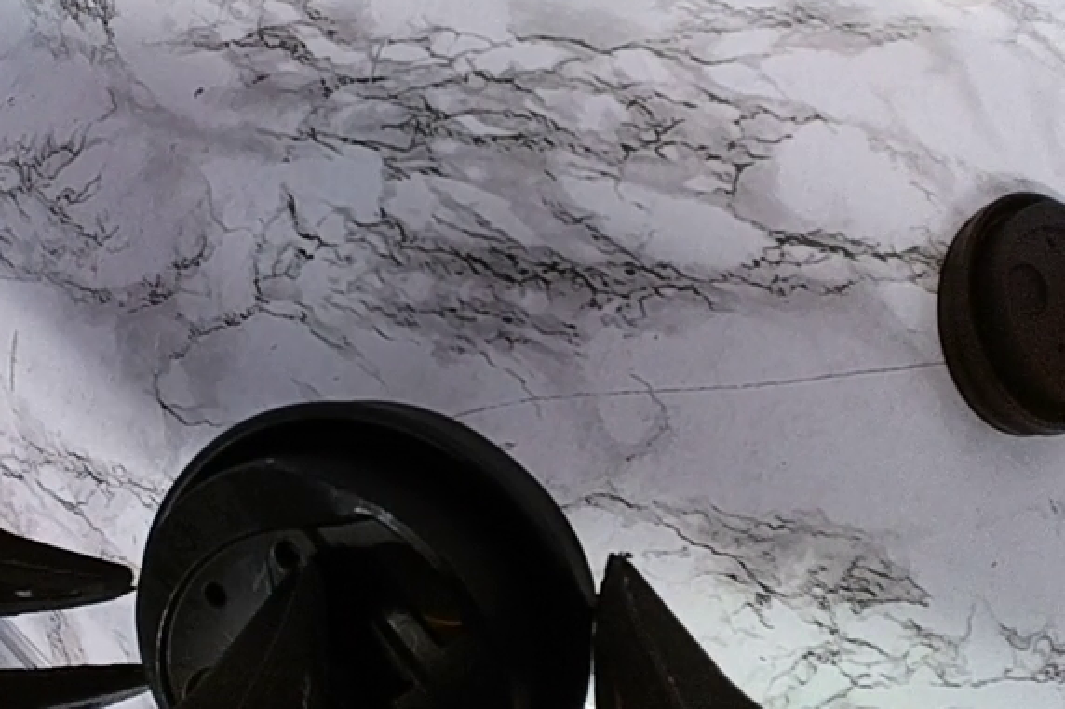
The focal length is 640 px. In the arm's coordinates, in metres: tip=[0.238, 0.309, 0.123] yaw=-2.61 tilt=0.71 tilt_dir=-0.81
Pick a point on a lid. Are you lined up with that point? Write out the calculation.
Lid: pixel (1000, 304)
Going straight down, the gripper lands at: (460, 597)
Offset right in the picture ≈ 0.165 m
Offset up in the picture ≈ 0.053 m
Picture right, in the arm's axes = (cos(yaw), sin(yaw)) = (cos(-2.61), sin(-2.61)) = (-0.862, -0.507)
Picture up, in the arm's axes = (-sin(yaw), cos(yaw)) = (0.507, -0.862)
Move = offset right × picture right + offset up × picture up = 0.165 × (-0.862, -0.507) + 0.053 × (0.507, -0.862) = (-0.115, -0.129) m
New position = tip + move = (0.238, 0.309) + (-0.115, -0.129) = (0.123, 0.180) m
Distance to move = √((-0.115)² + (-0.129)²) = 0.173 m
Lined up (within 0.02 m)? 0.173 ≥ 0.02, so no
